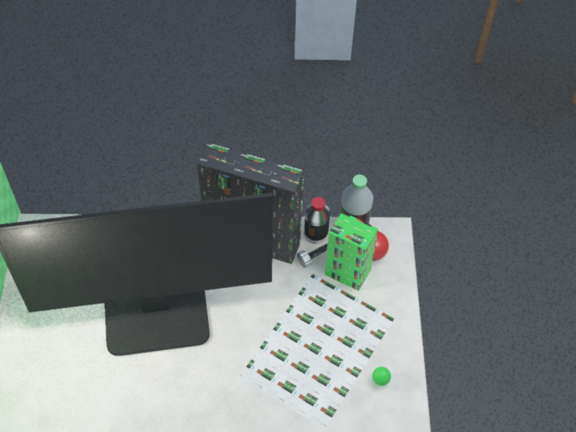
point column 486, row 384 behind point column 55, row 299 (depth): 0.76 m.
the monitor at pixel column 143, row 266 depth from viewpoint: 1.76 m.
depth to the ball at pixel column 381, row 376: 1.83 m.
